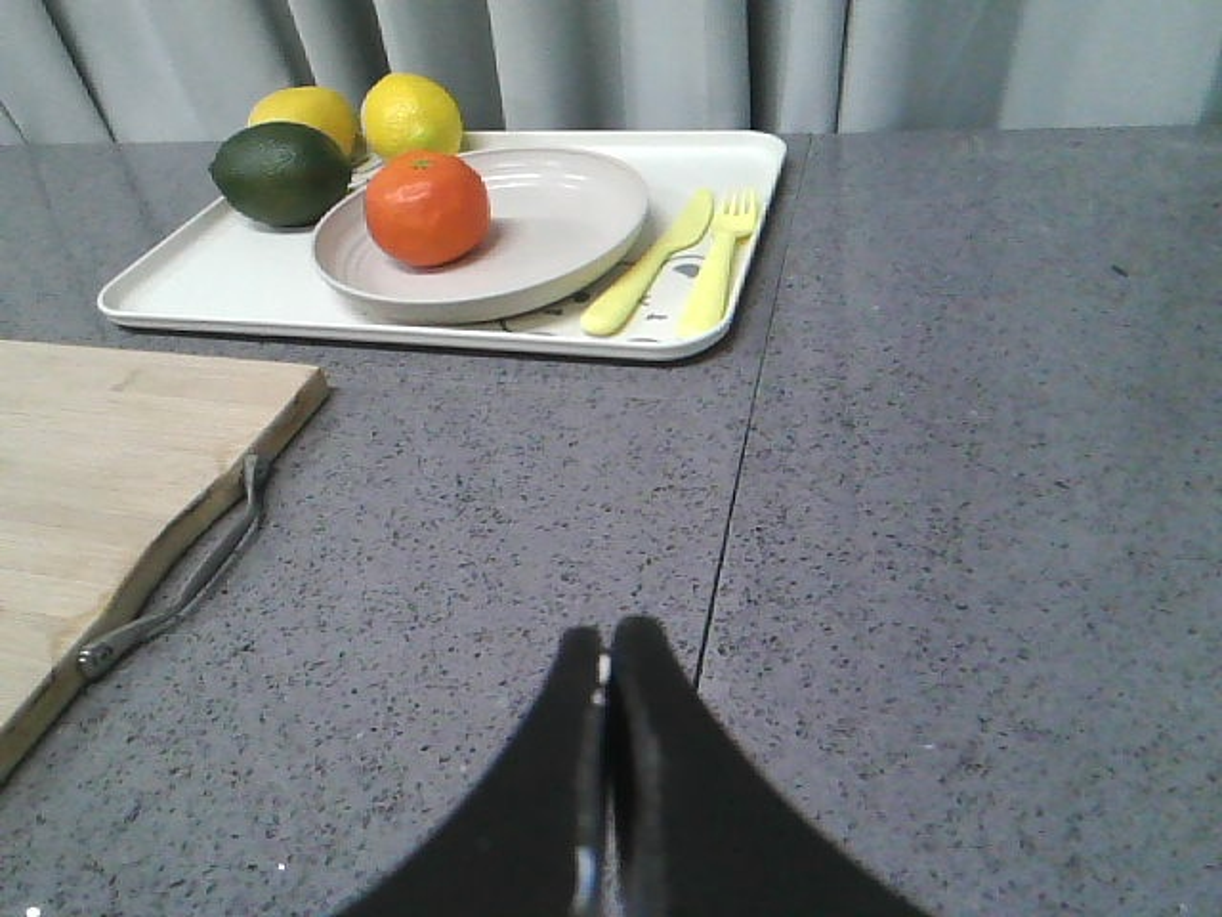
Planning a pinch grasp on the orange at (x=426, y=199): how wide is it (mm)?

Width-wise, the orange at (x=426, y=199) comes in at 70 millimetres.

